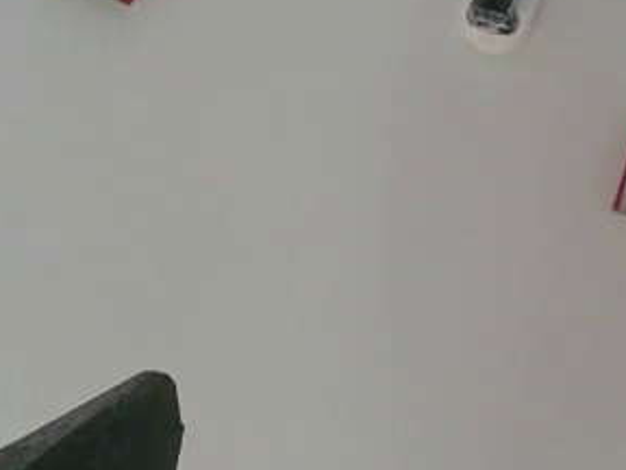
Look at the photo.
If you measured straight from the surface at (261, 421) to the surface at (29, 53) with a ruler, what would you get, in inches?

7.1 in

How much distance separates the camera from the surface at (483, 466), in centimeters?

33.6 cm

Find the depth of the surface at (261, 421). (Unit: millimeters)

365 mm

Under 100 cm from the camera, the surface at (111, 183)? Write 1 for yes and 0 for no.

1

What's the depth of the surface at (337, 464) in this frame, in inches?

14.0 in

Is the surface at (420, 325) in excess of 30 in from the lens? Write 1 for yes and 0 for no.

0

